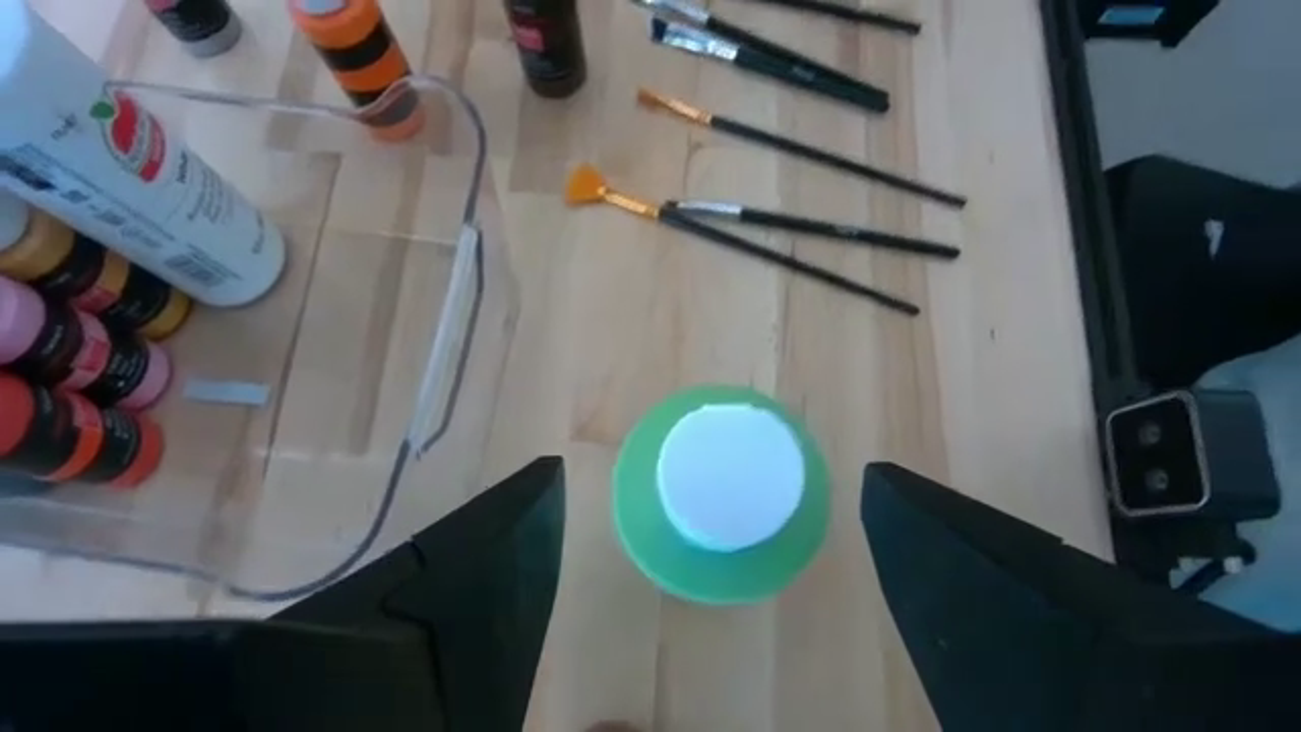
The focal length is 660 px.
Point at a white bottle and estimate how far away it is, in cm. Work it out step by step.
Location: (96, 163)
Endpoints: (67, 222), (155, 121)
Size in the image = √((155 − 67)² + (222 − 121)²) = 134 px
Real size ≈ 4.6 cm
Distance from the camera = focal length × real size ÷ size in the image = 660 × 4.6 ÷ 134 = 22.7 cm
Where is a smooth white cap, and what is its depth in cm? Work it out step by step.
Location: (728, 470)
Endpoints: (730, 403), (730, 550)
Size in the image = 550 − 403 = 147 px
Real size ≈ 2.7 cm
Distance from the camera = focal length × real size ÷ size in the image = 660 × 2.7 ÷ 147 = 12.1 cm
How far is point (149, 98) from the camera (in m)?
0.347
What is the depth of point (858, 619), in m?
0.266
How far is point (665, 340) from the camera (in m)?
0.303
